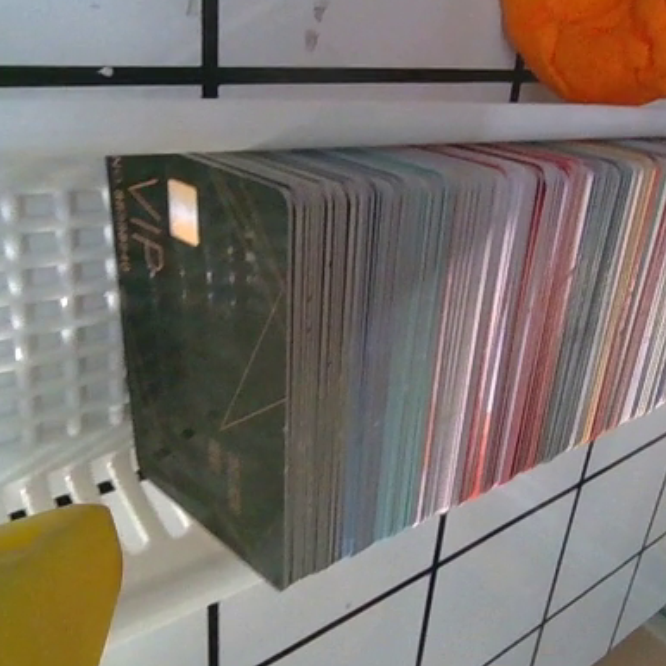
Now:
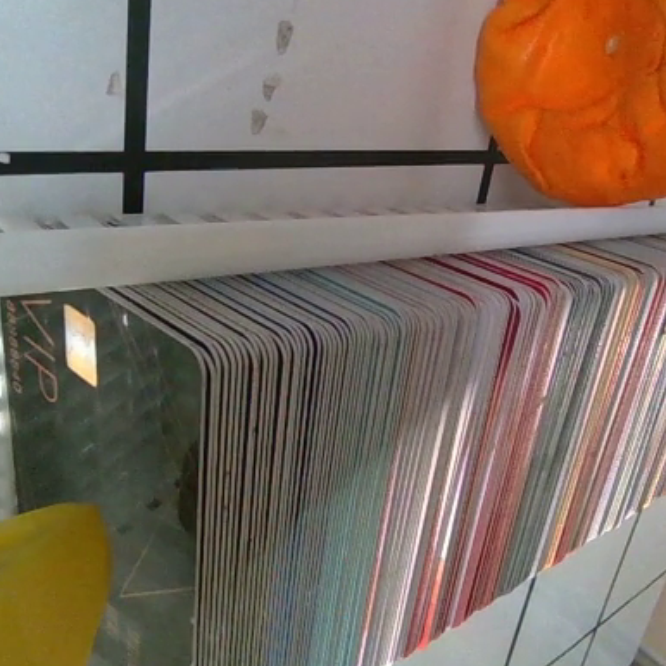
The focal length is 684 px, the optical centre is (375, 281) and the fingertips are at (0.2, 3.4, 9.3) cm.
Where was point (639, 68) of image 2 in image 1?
out of view
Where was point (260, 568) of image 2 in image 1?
[337, 390]
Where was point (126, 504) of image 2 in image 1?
[226, 345]
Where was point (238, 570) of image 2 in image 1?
[320, 388]
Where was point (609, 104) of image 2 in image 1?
[622, 8]
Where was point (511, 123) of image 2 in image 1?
[534, 37]
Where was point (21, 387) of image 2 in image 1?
[129, 265]
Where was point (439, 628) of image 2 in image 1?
[488, 482]
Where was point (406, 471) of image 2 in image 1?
[454, 318]
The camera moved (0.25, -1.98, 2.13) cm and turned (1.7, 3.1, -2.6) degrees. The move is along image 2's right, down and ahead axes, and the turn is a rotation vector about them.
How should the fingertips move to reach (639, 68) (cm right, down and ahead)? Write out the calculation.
In image 1: out of view, so can't triangulate
Depth ~ 13.8 cm
Right of the camera = (x - centre x) * depth / focal length = (639 - 375) * 13.8 / 684 = 5.3 cm
Down from the camera = (y - centre y) * depth / focal length = (68 - 281) * 13.8 / 684 = -4.3 cm
Offset = (right, down, depth) - fingertips = (5.3, -4.3, 13.8) - (0.2, 3.4, 9.3) = (5.1, -7.7, 4.5) cm
Between the fingers? no
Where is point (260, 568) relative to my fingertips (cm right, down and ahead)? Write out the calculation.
In image 1: (337, 390)
Lens distortion: small
With the camera's turn undone = (337, 390) rotated by (-1.7, -3.1, 2.6) degrees = (294, 409)
Disparity in y = 409 - 568 = -159 px
Pixels from centre = 409 - 281 = 128 px
Depth = (focal length * move down - pixels from centre * move ahead) / disparity = (684 * (-1.98) - 128 * 2.13) / (-159) = (-1354.32 - 272.64) / (-159) = -1626.96 / (-159) = 10.2 cm
Right of the camera = (x - centre x) * depth / focal length = (260 - 375) * 10.2 / 684 = -1.7 cm
Down from the camera = (y - centre y) * depth / focal length = (568 - 281) * 10.2 / 684 = 4.3 cm
Offset = (right, down, depth) - fingertips = (-1.7, 4.3, 10.2) - (0.2, 3.4, 9.3) = (-1.9, 0.9, 0.9) cm
Between the fingers? maybe
